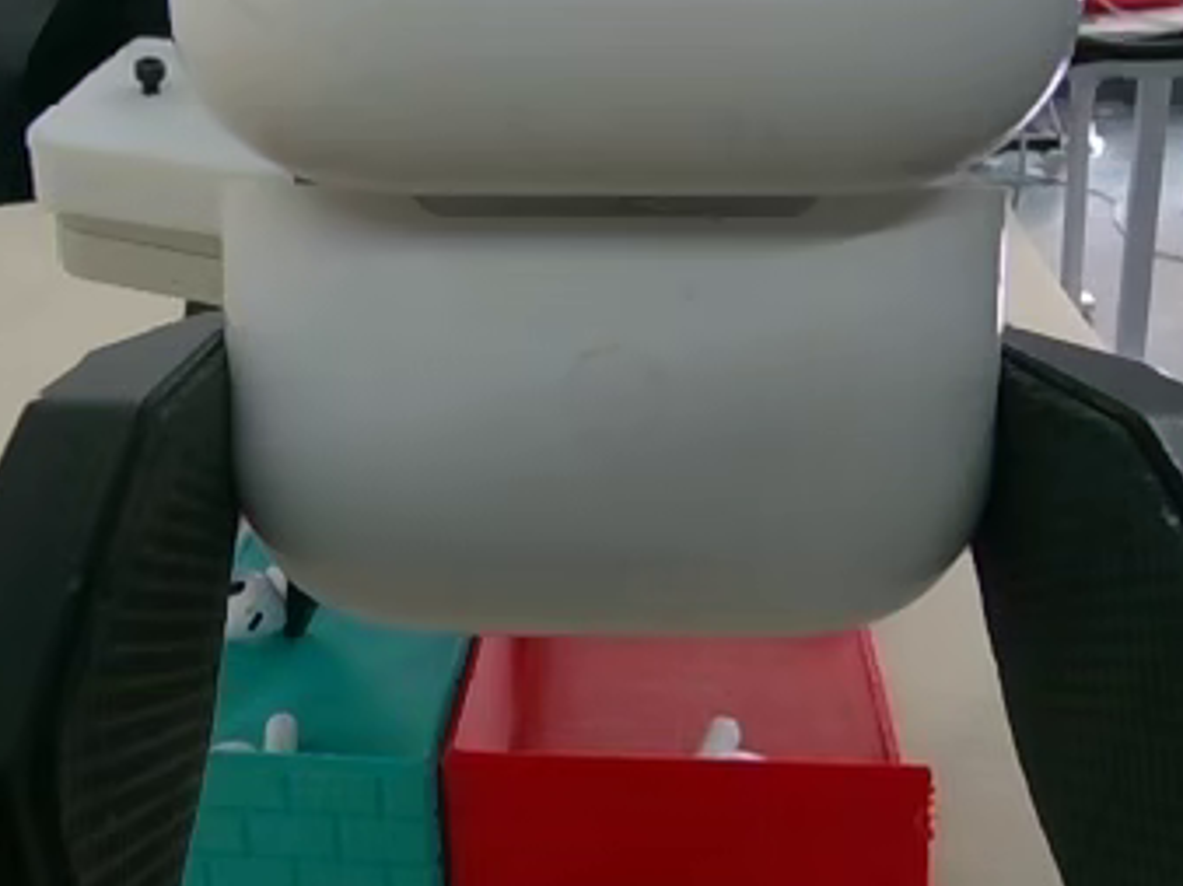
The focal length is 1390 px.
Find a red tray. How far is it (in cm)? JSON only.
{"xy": [596, 835], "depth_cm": 21.4}
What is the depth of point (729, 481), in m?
0.085
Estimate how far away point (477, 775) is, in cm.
21.5
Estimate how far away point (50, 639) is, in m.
0.064
